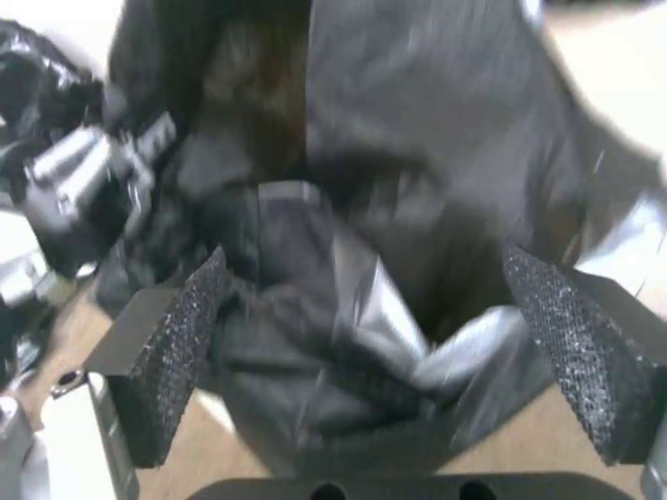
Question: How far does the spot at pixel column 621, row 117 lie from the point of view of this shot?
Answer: 39.3 cm

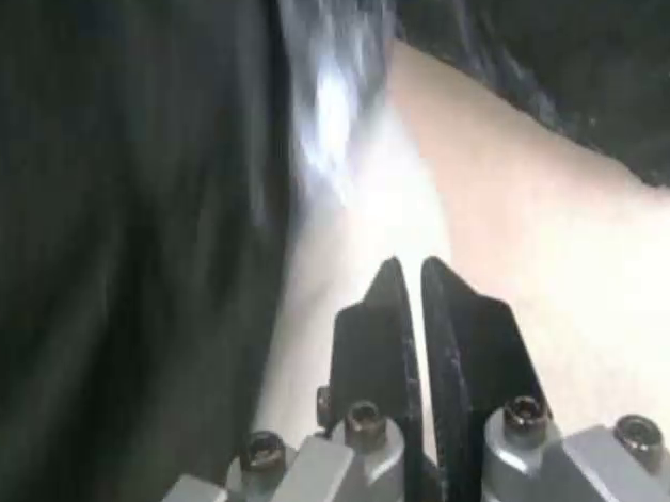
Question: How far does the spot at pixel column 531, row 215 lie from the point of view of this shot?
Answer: 37.6 cm

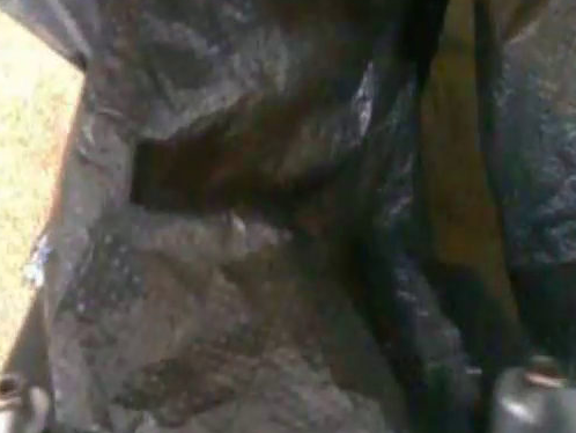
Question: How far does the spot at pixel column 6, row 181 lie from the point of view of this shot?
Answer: 32.9 cm

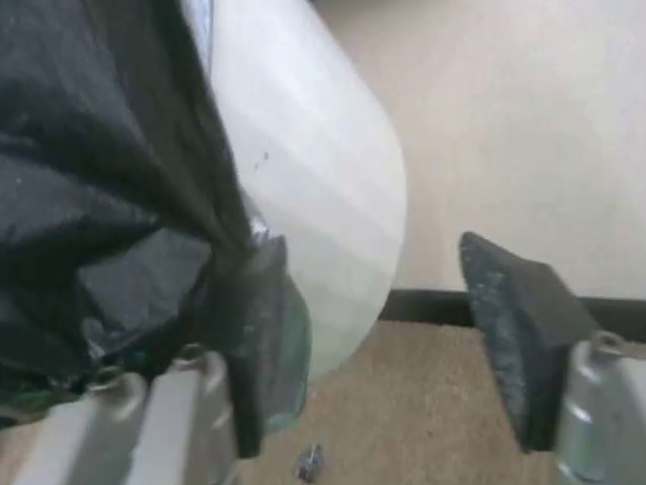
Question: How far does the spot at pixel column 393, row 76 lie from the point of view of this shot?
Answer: 44.4 cm

